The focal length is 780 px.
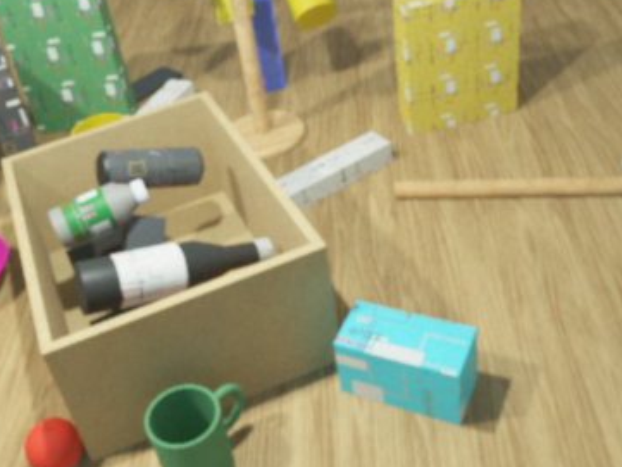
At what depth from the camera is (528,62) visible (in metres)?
1.380

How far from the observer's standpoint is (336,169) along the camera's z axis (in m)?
1.138

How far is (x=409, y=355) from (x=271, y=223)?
0.817 ft

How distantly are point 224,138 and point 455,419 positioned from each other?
0.461 metres

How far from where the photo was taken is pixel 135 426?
830mm

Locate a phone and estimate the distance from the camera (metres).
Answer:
(154, 83), 1.492 metres

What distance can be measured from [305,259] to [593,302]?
1.169 feet

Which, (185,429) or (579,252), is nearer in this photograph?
(185,429)

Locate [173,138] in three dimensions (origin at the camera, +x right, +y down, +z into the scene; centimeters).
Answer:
(-19.9, -13.7, 110.2)

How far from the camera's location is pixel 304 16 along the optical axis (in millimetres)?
1167

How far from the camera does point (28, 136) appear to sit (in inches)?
48.55

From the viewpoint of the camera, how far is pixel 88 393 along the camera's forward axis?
2.549 ft

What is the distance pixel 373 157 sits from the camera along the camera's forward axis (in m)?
1.170

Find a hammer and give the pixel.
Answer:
(547,186)

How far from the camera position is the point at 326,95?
4.537 feet

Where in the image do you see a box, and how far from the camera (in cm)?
(407,361), 79.4 cm

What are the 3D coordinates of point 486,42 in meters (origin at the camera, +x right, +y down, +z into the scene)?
(0.258, -0.285, 1.176)

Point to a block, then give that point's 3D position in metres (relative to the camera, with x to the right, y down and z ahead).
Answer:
[143, 233], at (-0.211, 0.000, 0.966)

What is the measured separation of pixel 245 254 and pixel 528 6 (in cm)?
93.5
